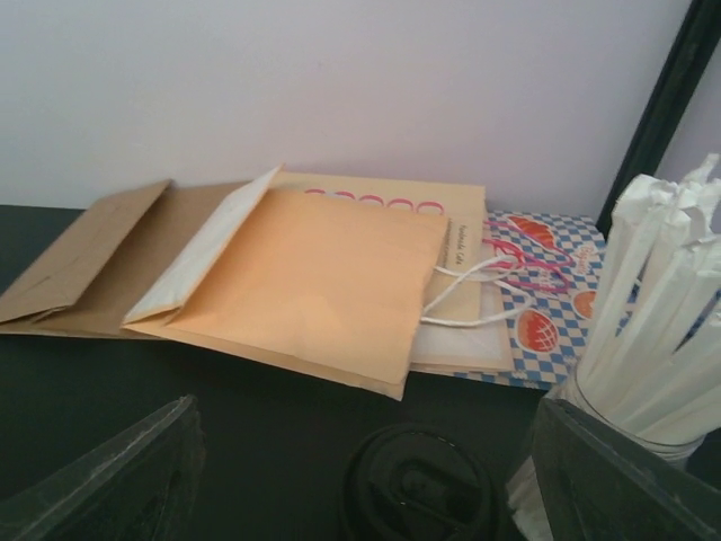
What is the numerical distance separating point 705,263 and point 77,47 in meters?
0.61

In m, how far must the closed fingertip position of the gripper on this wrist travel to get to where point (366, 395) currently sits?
0.27

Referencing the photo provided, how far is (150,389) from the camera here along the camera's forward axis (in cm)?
35.7

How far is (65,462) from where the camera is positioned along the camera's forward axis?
0.30 meters

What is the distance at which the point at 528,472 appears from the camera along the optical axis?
10.58 inches

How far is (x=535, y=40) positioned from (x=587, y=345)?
399 millimetres

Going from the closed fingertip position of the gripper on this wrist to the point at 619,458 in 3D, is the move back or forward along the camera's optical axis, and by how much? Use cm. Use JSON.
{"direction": "back", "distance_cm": 3.0}

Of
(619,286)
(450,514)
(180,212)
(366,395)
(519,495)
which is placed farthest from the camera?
(180,212)

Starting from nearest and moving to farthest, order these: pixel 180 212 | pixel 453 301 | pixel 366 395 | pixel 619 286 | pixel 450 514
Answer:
pixel 619 286, pixel 450 514, pixel 366 395, pixel 453 301, pixel 180 212

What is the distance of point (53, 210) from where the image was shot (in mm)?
585

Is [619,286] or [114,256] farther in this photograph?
[114,256]

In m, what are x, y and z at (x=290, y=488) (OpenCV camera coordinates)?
(-0.045, 0.146, 0.296)

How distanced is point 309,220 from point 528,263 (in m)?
0.24

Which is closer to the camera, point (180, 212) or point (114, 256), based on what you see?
point (114, 256)

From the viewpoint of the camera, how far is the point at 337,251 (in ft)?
1.39

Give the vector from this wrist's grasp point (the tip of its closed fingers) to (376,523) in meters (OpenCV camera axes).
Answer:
(0.007, 0.088, 0.116)

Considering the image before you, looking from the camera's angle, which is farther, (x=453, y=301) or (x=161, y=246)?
(x=161, y=246)

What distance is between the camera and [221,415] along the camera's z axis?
13.38 inches

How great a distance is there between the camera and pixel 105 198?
1.901 feet

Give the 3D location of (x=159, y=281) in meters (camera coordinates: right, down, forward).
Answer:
(-0.188, 0.009, 0.419)

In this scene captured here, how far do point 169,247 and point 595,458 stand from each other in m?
0.49

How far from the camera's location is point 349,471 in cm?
24.2

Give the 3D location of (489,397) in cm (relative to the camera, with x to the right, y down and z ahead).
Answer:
(11.0, 10.3, 36.2)

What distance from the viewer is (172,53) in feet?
1.62

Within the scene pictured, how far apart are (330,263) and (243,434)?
0.17 meters

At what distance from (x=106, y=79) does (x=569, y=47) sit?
1.735 feet

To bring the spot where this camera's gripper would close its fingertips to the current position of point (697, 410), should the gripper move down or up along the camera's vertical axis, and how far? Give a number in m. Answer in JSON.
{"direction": "down", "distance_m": 0.023}
